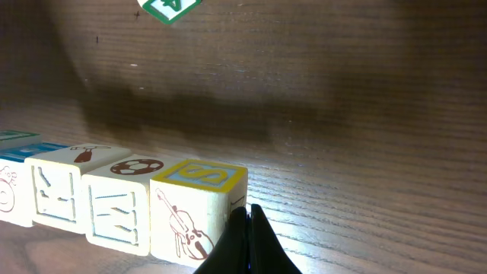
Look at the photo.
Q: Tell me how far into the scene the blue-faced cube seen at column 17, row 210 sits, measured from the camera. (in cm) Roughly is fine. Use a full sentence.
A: Seen from the camera, the blue-faced cube seen at column 17, row 210 lies at a depth of 12 cm.
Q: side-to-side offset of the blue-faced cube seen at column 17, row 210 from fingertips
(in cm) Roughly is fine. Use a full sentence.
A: For the fingers to line up with the blue-faced cube seen at column 17, row 210, the hand should shift 10 cm to the left.
